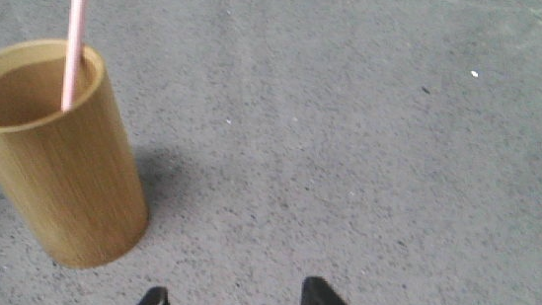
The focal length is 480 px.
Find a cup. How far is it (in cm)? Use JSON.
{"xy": [64, 167], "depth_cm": 26.1}
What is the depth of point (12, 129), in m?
0.24
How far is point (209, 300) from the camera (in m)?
0.32
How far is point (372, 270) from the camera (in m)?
0.32
